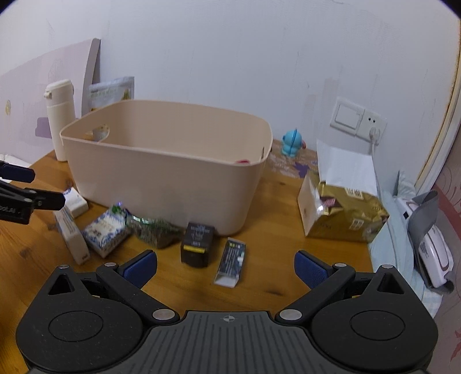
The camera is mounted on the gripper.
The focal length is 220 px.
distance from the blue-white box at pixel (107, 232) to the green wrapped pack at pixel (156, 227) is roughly 70 millimetres
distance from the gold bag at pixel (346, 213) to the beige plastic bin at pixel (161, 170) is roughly 246 millimetres
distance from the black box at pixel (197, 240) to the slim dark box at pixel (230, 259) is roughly 42 millimetres
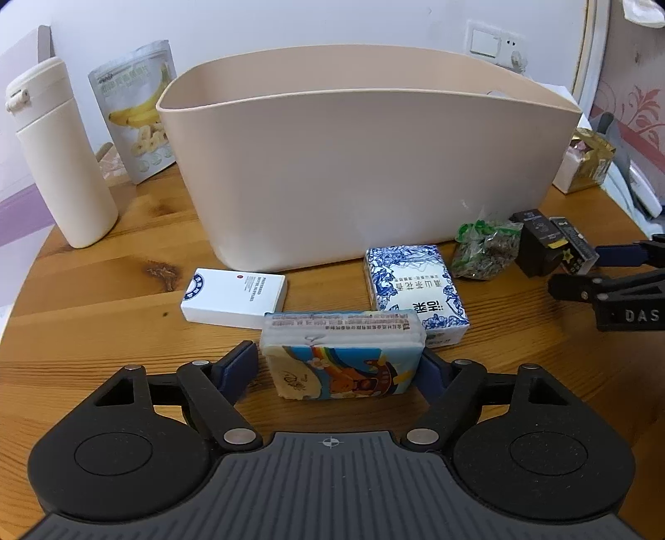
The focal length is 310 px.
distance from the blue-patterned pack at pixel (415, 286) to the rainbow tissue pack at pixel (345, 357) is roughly 71 millimetres
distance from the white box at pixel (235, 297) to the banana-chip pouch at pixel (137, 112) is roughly 263 millimetres
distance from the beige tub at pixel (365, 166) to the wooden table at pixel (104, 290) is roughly 212 millimetres
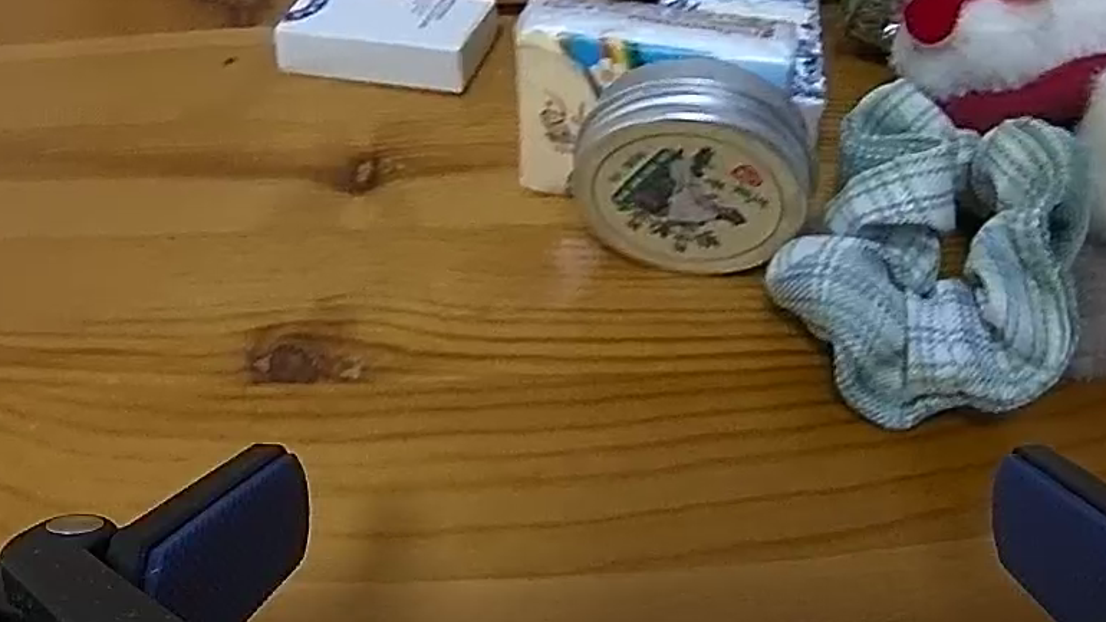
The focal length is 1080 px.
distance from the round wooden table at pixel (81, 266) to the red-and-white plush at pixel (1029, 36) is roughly 247 millimetres
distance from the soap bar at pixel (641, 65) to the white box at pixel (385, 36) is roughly 92 millimetres
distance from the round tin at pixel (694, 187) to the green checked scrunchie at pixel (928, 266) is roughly 54 millimetres
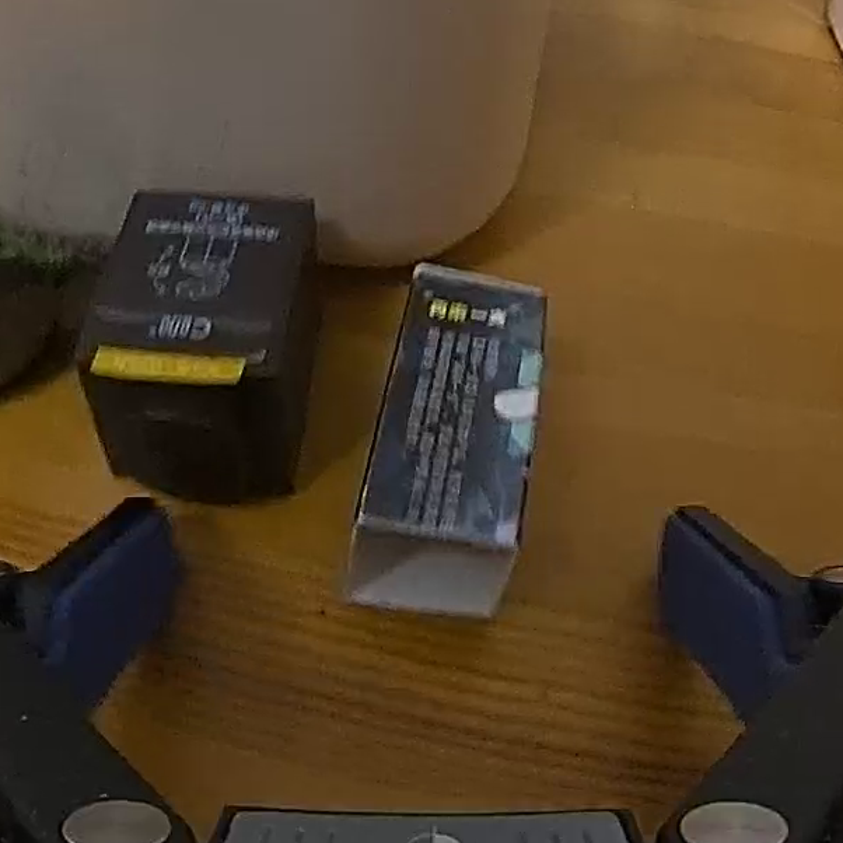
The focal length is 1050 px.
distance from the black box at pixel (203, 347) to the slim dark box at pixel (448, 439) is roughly 39 millimetres
